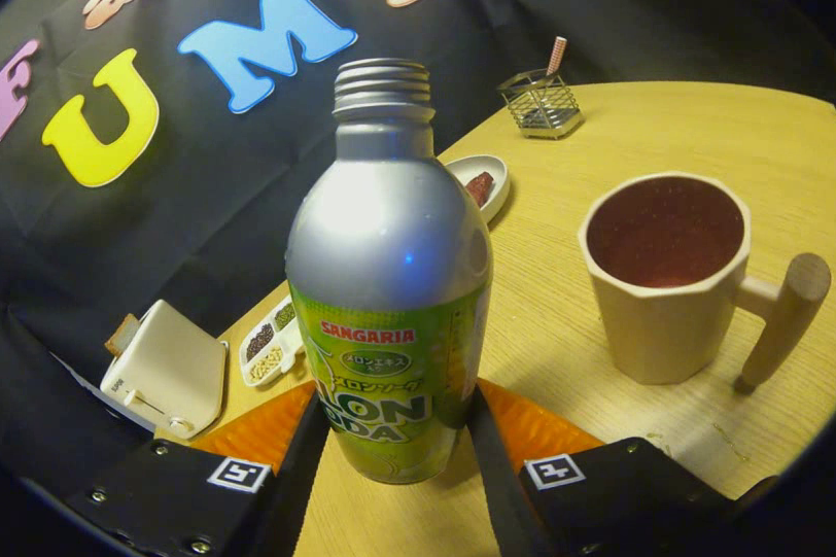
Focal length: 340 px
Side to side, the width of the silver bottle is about 58 millimeters.
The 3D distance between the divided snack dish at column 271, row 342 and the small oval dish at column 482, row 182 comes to 364 millimeters.
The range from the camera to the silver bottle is 80 millimeters.
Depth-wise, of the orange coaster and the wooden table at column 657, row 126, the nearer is the orange coaster.
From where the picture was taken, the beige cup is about 96 millimeters away.
